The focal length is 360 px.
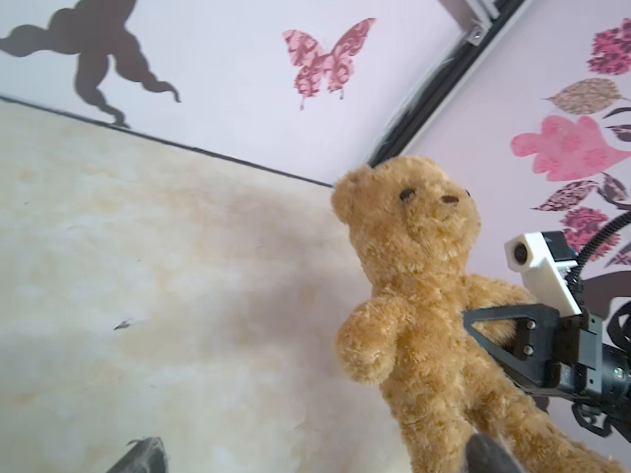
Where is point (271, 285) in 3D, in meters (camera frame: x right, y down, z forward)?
(-0.058, 0.061, 0.471)

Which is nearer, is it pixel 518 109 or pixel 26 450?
pixel 26 450

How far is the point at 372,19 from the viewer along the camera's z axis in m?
0.65

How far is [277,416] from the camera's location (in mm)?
343

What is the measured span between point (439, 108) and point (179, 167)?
569 millimetres

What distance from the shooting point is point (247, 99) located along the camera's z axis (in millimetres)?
627

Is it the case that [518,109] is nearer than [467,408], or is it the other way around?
[467,408]

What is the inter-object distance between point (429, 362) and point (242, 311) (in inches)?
8.89

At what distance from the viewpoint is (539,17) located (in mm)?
688

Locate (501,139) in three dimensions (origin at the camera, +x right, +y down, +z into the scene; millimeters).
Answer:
(363, -176, 715)

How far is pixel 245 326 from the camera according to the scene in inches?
15.65

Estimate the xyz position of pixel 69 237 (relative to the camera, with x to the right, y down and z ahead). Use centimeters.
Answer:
(-23.7, 0.1, 34.2)

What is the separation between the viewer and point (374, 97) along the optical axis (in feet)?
2.57

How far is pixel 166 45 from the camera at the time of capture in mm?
510

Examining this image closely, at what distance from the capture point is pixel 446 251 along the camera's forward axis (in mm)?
291

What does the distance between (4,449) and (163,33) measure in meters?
0.47

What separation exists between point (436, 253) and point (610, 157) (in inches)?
20.05

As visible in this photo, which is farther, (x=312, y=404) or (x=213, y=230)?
(x=213, y=230)

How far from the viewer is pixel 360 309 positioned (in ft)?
0.90

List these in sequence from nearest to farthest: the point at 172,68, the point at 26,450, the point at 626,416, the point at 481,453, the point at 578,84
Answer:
the point at 481,453, the point at 26,450, the point at 626,416, the point at 172,68, the point at 578,84

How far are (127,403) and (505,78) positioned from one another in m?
0.80

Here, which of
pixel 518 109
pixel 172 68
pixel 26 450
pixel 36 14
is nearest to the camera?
pixel 26 450

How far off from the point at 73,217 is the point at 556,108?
76.2cm
